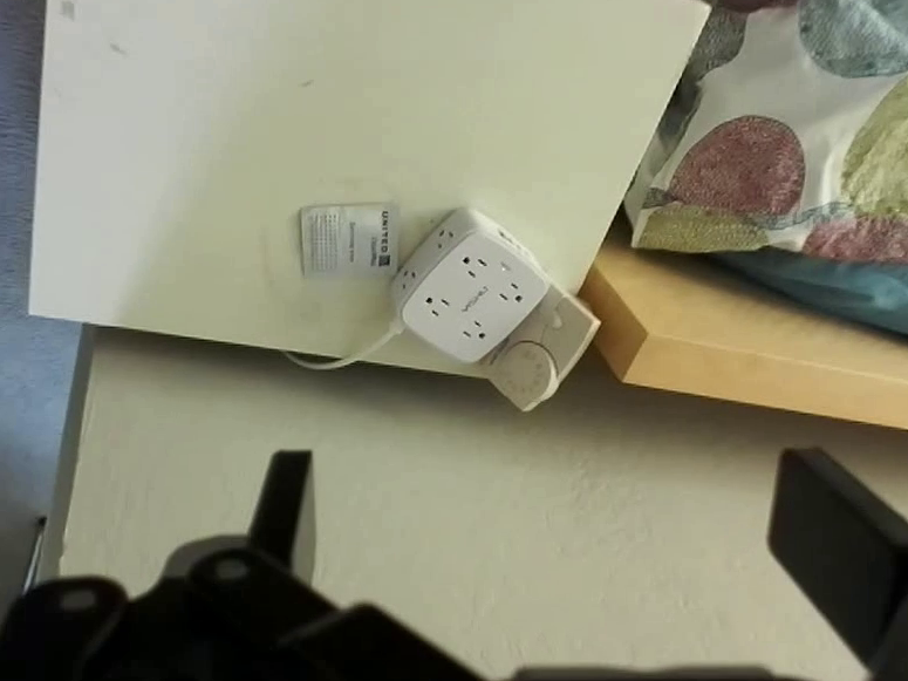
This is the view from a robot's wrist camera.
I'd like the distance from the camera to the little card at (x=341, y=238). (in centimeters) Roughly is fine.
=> 70 cm from the camera.
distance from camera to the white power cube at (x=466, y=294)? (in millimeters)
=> I'd estimate 714 mm.
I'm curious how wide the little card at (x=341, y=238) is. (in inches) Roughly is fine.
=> That'd be about 3 in.
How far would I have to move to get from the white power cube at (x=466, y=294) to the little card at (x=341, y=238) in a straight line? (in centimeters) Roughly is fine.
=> approx 11 cm
